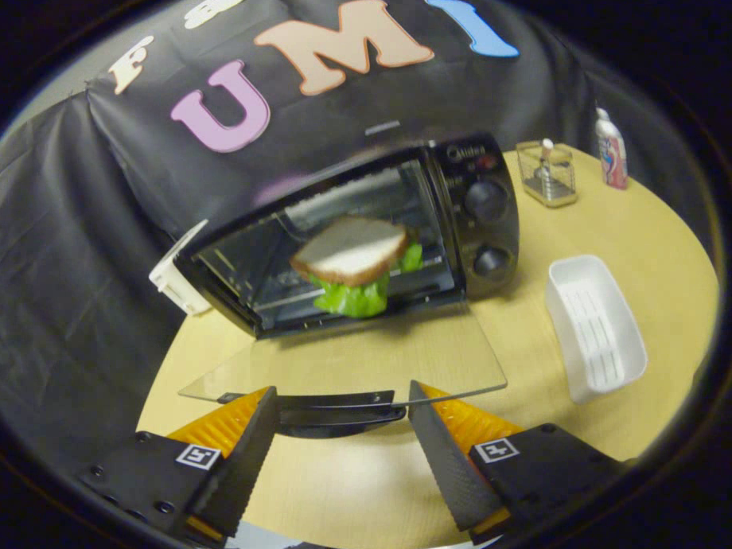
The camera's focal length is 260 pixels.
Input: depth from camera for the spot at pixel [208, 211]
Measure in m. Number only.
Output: 0.753
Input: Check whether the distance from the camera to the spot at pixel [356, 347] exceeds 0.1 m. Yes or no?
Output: Yes.
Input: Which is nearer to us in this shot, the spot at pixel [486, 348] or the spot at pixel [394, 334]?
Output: spot at pixel [486, 348]
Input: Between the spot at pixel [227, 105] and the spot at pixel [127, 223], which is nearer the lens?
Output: spot at pixel [227, 105]
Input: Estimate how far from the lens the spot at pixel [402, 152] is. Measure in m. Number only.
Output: 0.168
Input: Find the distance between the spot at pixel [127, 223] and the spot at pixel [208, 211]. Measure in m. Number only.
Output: 0.333
